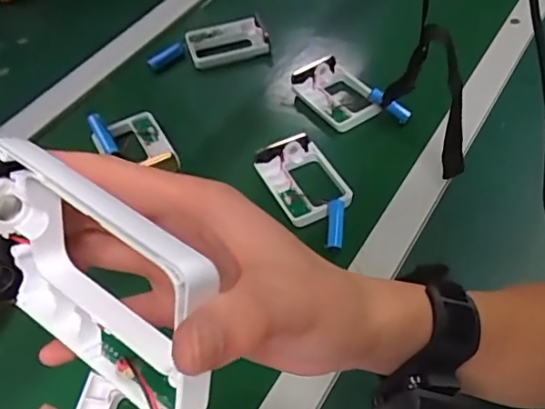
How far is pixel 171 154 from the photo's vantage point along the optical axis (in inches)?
23.56

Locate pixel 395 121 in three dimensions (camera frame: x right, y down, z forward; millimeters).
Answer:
(141, -90, 605)

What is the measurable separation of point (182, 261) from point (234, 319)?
21mm

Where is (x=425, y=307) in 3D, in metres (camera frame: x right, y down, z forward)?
(0.072, 0.048, 0.240)

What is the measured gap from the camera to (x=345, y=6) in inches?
32.34

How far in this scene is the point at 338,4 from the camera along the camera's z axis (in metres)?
0.82

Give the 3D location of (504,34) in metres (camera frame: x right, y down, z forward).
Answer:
(0.300, -0.214, 0.683)

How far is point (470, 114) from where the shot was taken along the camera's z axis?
2.291ft

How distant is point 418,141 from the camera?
23.65 inches

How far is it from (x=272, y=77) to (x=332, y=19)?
0.17 m

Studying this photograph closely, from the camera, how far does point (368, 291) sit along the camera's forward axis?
0.22 metres

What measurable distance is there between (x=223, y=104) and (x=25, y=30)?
1.102 ft

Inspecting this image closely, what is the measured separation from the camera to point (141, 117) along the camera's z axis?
0.67 m

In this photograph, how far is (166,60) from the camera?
755 mm

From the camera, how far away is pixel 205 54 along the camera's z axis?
770 millimetres

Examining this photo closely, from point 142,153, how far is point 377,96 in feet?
0.87
